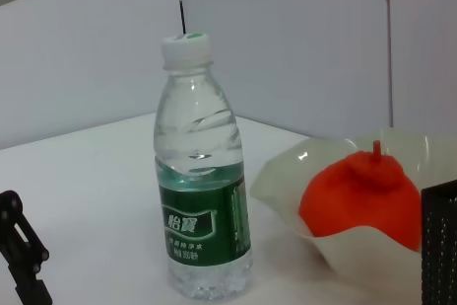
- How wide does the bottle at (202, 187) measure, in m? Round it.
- About 0.06 m across.
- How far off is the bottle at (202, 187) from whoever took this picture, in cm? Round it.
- Roughly 39 cm from the viewpoint.
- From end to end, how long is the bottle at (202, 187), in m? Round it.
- around 0.18 m
